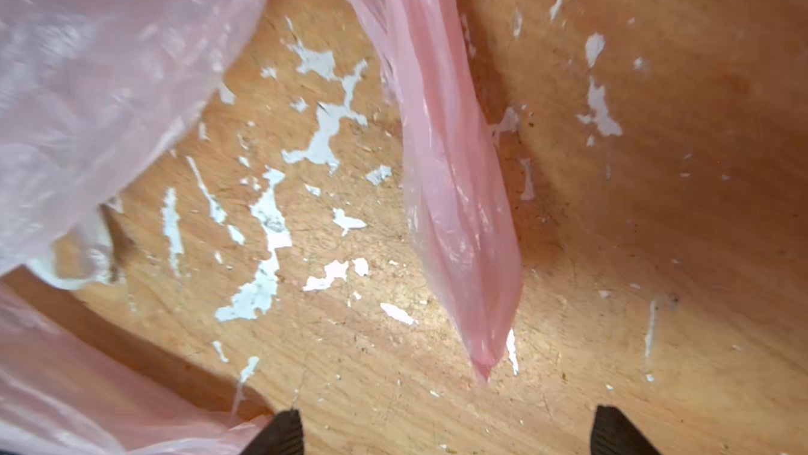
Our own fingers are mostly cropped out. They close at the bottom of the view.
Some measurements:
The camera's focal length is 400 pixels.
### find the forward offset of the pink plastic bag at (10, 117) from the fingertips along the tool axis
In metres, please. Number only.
0.095

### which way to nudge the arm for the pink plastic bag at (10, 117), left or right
left

